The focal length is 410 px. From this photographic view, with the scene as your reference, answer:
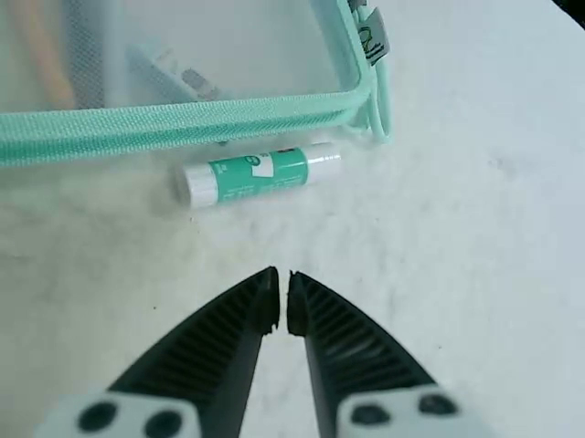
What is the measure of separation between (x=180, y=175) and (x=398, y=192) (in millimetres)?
128

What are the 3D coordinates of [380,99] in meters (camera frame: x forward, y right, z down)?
(0.260, 0.049, -0.076)

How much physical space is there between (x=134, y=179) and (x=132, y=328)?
63mm

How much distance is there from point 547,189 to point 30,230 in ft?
1.063

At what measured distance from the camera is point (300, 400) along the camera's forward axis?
186 millimetres

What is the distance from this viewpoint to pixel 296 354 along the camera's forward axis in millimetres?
191

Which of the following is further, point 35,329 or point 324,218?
point 324,218

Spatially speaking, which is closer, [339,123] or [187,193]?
[187,193]

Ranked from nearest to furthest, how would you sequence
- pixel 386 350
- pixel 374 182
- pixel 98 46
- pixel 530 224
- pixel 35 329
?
1. pixel 386 350
2. pixel 35 329
3. pixel 98 46
4. pixel 374 182
5. pixel 530 224

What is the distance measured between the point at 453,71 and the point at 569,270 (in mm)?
164

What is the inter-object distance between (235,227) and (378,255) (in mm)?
82

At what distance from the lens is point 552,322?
27.1cm

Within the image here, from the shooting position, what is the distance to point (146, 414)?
0.072 meters

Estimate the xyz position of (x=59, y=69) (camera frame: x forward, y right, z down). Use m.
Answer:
(0.179, -0.105, -0.065)

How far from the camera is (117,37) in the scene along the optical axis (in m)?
0.194

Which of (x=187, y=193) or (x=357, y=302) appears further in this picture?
(x=357, y=302)

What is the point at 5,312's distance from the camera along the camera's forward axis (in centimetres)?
14.8

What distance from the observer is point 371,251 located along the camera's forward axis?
225 mm

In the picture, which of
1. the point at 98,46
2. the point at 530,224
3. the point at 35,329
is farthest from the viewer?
the point at 530,224

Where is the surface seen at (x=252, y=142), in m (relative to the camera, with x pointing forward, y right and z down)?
(0.211, -0.025, -0.039)

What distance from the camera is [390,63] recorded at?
0.892 feet

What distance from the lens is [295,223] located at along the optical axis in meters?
0.209

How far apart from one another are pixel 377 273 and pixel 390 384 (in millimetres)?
140
